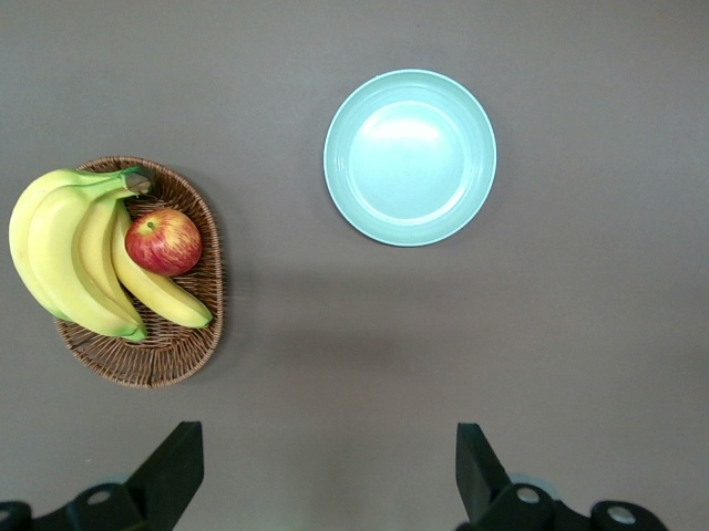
Would a move to the left bring the gripper in line with the plate at (410, 157)? Return a boolean.
false

Would a move to the left bring the gripper in line with the red-yellow apple? Return a boolean.
true

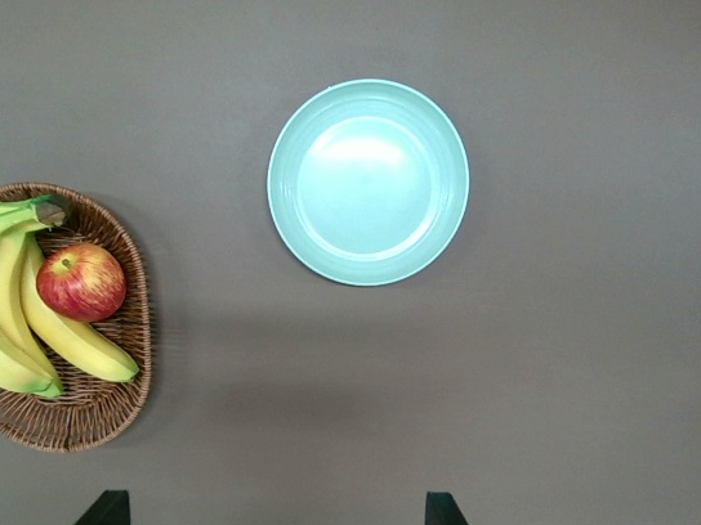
Would a move to the left bring the gripper in line with the red-yellow apple? Return a boolean.
true

Would a move to the left bring the gripper in line with the brown wicker basket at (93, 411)? Return a boolean.
true

